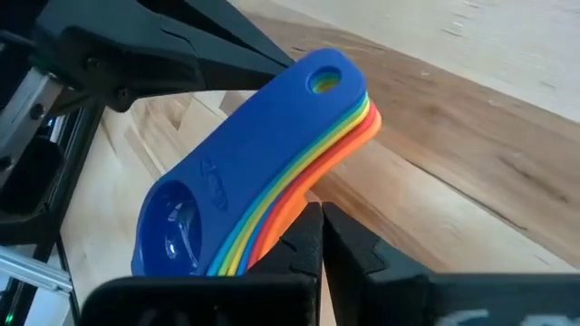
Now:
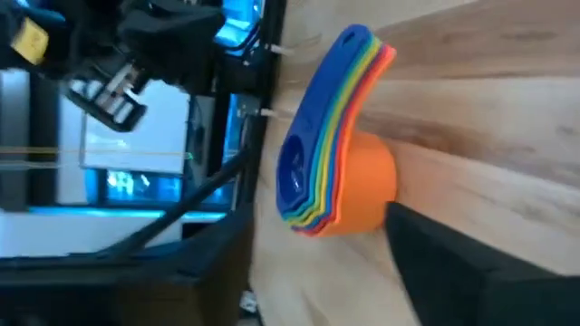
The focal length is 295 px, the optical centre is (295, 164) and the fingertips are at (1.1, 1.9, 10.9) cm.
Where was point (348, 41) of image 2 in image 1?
[323, 83]
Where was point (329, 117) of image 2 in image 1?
[260, 197]
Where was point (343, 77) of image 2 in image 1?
[308, 147]
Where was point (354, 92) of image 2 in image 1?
[307, 168]
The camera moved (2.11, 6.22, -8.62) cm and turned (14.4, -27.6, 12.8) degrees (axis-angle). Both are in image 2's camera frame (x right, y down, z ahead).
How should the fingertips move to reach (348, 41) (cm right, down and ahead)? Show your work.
Match in image 1: (323, 83)
Lens distortion: small
With the camera's turn undone = (323, 83) rotated by (-14.4, 27.6, -12.8) degrees = (467, 131)
Disparity in x = 467 - 348 = 119 px
Pixels from centre = 467 - 295 = 172 px
Depth = (focal length * move right - pixels from centre * move ahead) / disparity = (295 * 2.11 - 172 * (-8.62)) / 119 = (622.45 - (-1482.64)) / 119 = 2105.09 / 119 = 17.7 cm
Right of the camera = (x - centre x) * depth / focal length = (348 - 295) * 17.7 / 295 = 3.2 cm
Down from the camera = (y - centre y) * depth / focal length = (41 - 164) * 17.7 / 295 = -7.4 cm
Offset = (right, down, depth) - fingertips = (3.2, -7.4, 17.7) - (1.1, 1.9, 10.9) = (2.1, -9.3, 6.8) cm
Would closing now pinch that exact spot? no
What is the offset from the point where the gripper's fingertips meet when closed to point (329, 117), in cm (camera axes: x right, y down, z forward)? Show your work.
Match in image 1: (260, 197)
Lens distortion: small
With the camera's turn undone = (260, 197) rotated by (-14.4, 27.6, -12.8) degrees = (429, 273)
Disparity in y = 273 - 117 = 156 px
Pixels from centre = 273 - 164 = 109 px
Depth = (focal length * move down - pixels from centre * move ahead) / disparity = (295 * 6.22 - 109 * (-8.62)) / 156 = (1834.9 - (-939.58)) / 156 = 2774.48 / 156 = 17.8 cm
Right of the camera = (x - centre x) * depth / focal length = (329 - 295) * 17.8 / 295 = 2.1 cm
Down from the camera = (y - centre y) * depth / focal length = (117 - 164) * 17.8 / 295 = -2.8 cm
Offset = (right, down, depth) - fingertips = (2.1, -2.8, 17.8) - (1.1, 1.9, 10.9) = (1.0, -4.7, 6.9) cm
Would closing now pinch that exact spot? no
